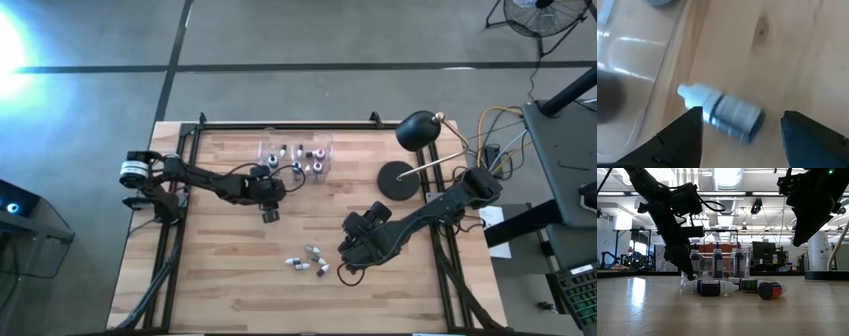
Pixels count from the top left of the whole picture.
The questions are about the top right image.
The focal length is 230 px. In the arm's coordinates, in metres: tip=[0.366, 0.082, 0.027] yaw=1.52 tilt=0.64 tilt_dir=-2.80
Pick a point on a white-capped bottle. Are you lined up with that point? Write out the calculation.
White-capped bottle: pixel (725, 112)
Spot straight below the gripper: (750, 120)
Error right in the image ≈ -0.014 m
Error up in the image ≈ 0.004 m
Image right, in the arm's axes = (cos(yaw), sin(yaw)) = (cos(1.52), sin(1.52)) = (0.051, 0.999)
Image up, in the arm's axes = (-sin(yaw), cos(yaw)) = (-0.999, 0.051)
Move = error right × image right + error up × image up = -0.014 × (0.051, 0.999) + 0.004 × (-0.999, 0.051) = (-0.005, -0.014) m
Target = tip + move = (0.366, 0.082) + (-0.005, -0.014) = (0.361, 0.068) m
Length of the move = √((-0.005)² + (-0.014)²) = 0.015 m
Lined up (within 0.02 m)? 0.015 < 0.02, so yes
